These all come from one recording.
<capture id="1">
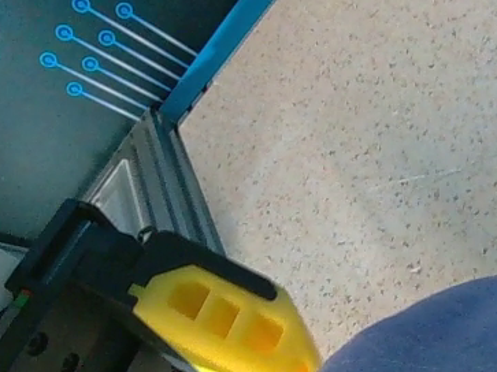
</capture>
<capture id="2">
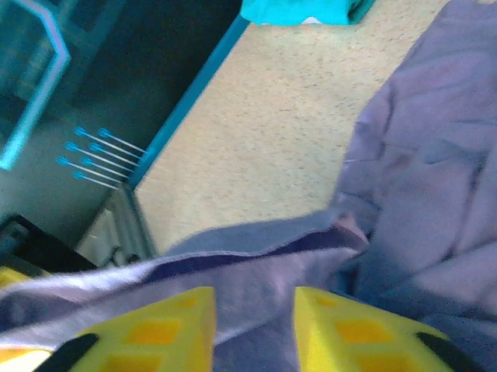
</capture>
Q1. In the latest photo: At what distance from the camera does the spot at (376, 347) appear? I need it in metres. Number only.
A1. 0.059

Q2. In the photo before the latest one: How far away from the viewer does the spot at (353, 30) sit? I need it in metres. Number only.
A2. 0.452

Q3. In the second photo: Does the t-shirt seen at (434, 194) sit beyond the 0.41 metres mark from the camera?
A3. no

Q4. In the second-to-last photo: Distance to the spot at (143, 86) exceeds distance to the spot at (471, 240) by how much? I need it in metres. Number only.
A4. 0.356

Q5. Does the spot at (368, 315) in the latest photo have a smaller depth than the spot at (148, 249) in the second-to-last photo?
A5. yes

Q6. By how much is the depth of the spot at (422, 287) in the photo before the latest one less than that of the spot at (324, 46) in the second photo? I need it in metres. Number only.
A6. 0.070

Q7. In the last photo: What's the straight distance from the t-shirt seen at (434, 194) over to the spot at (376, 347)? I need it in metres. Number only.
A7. 0.187

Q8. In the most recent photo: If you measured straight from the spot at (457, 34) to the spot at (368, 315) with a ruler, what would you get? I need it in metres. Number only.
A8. 0.308

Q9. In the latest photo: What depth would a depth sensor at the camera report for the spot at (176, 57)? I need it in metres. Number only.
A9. 0.589

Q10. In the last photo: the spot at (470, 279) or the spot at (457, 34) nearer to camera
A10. spot at (470, 279)

